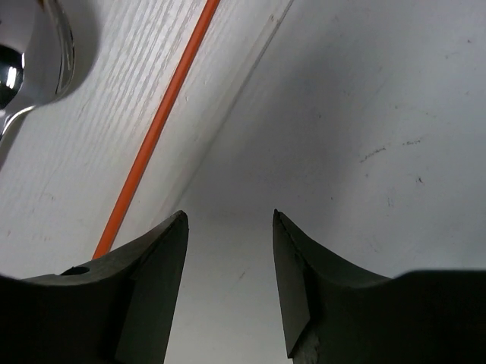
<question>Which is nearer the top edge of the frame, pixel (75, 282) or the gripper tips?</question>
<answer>The gripper tips are closer to the top edge than pixel (75, 282).</answer>
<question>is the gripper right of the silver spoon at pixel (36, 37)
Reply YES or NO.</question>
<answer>YES.</answer>
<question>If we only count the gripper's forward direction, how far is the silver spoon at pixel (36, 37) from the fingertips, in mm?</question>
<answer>The axial distance from the jaws to the silver spoon at pixel (36, 37) is 38 mm.</answer>
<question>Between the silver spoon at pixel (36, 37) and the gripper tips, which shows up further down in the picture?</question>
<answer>In the picture, the gripper tips appear further down.</answer>
